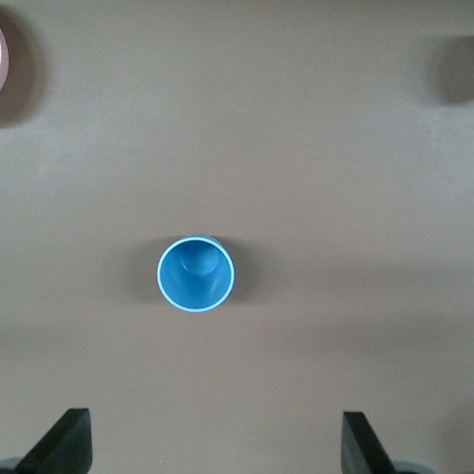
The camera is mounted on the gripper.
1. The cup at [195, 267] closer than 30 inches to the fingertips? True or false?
true
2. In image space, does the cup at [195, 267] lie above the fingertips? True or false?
true
